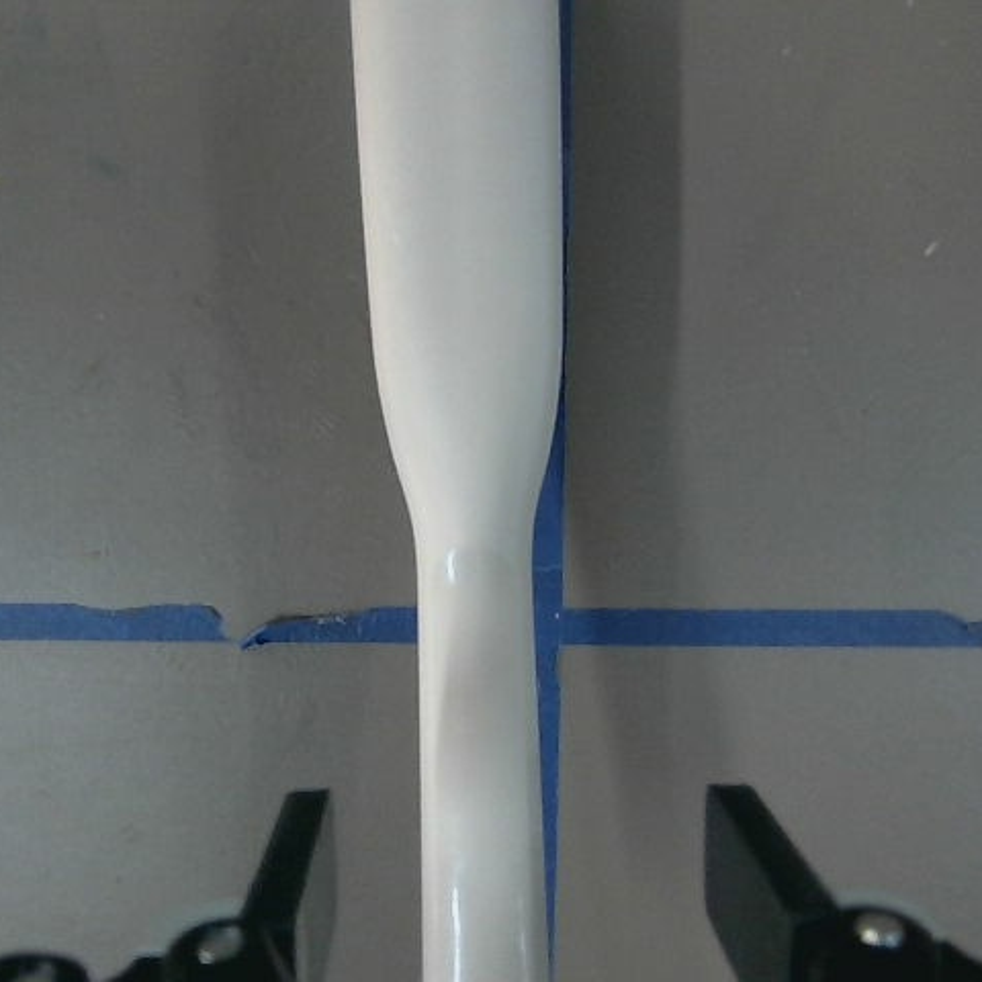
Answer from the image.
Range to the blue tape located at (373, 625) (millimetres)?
246 mm
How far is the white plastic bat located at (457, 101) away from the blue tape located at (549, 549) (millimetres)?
112 mm
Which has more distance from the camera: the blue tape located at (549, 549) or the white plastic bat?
the blue tape
